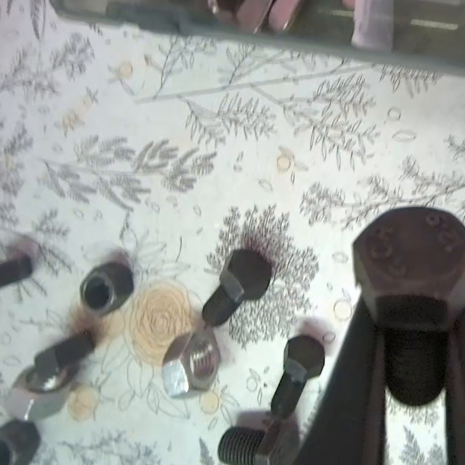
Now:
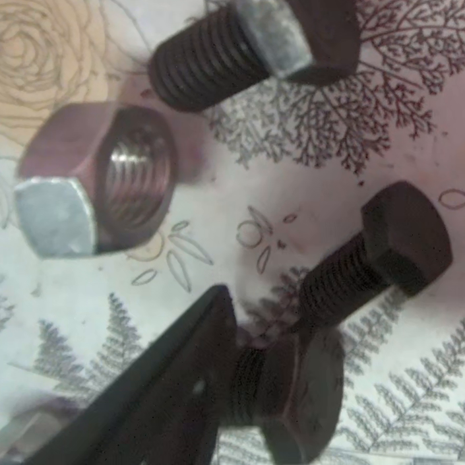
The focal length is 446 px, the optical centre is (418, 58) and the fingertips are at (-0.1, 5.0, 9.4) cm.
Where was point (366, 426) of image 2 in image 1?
out of view
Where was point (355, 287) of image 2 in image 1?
[292, 393]
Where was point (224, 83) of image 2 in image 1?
[226, 313]
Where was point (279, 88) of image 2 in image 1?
[250, 307]
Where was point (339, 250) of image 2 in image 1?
[282, 375]
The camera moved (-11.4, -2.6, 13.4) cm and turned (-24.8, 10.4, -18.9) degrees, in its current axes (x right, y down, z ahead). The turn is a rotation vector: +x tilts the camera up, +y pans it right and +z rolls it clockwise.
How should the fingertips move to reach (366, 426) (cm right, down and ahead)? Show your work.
In image 1: out of view, so can't triangulate
Depth: about 11.1 cm
Right of the camera: about -1.3 cm
Down from the camera: about 8.6 cm
Offset = (right, down, depth) - fingertips = (-1.3, 8.6, 11.1) - (-0.1, 5.0, 9.4) = (-1.2, 3.6, 1.7) cm
Would the fingertips close on that exact spot? no
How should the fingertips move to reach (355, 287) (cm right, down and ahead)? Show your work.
In image 1: (292, 393)
Lens distortion: small
Corrected for the turn = (292, 393) rotated by (24.8, -10.4, 18.9) degrees = (166, 109)
Shift in x = 166 - 355 = -189 px
Pixels from centre = 166 - 418 = -252 px
Depth = (focal length * move right - pixels from centre * move ahead) / shift = (446 * (-11.4) - (-252) * 13.4) / (-189) = (-5084.4 - (-3376.8)) / (-189) = -1707.6 / (-189) = 9.0 cm
Right of the camera: about -1.3 cm
Down from the camera: about 4.3 cm
Offset = (right, down, depth) - fingertips = (-1.3, 4.3, 9.0) - (-0.1, 5.0, 9.4) = (-1.2, -0.7, -0.4) cm
Would the fingertips close on that exact spot? yes
